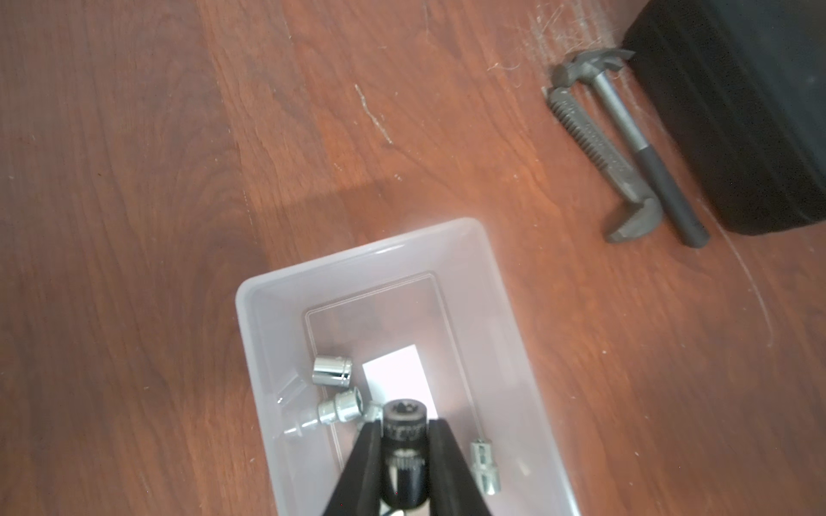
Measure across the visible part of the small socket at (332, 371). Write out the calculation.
True size ≈ 2.2 cm
Edge pixels: (313, 369), (351, 373)
Apparent size = √((351 − 313)² + (373 − 369)²) = 38 px
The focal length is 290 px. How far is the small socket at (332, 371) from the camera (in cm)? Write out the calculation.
Distance from the camera = focal length × true size ÷ apparent size = 290 × 2.2 ÷ 38 = 16.8 cm
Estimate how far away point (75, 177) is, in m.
0.192
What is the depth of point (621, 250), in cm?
22.3
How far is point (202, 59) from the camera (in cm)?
22.3
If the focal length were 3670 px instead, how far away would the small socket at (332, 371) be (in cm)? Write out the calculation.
Distance from the camera = focal length × true size ÷ apparent size = 3670 × 2.2 ÷ 38 = 212.5 cm
